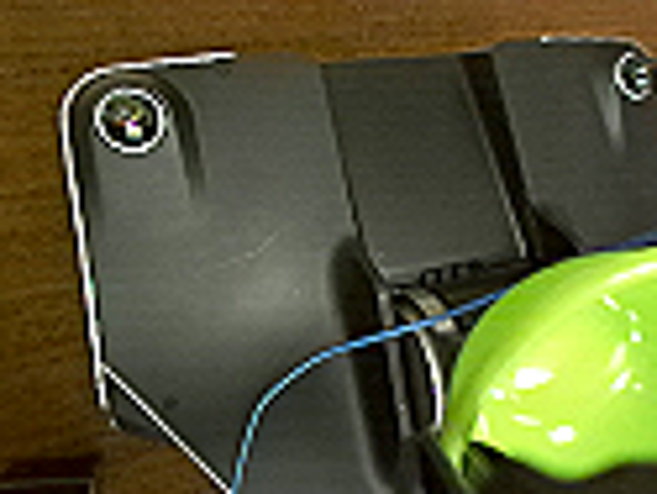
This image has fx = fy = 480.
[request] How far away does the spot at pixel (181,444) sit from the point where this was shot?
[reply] ~375 millimeters
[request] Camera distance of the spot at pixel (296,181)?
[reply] ~432 millimeters
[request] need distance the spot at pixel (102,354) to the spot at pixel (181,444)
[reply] ~93 millimeters
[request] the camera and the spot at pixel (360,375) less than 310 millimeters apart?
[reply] no
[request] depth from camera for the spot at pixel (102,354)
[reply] ~384 millimeters
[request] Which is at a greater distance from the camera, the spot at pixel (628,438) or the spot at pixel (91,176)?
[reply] the spot at pixel (91,176)
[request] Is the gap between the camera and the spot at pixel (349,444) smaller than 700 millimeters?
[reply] yes
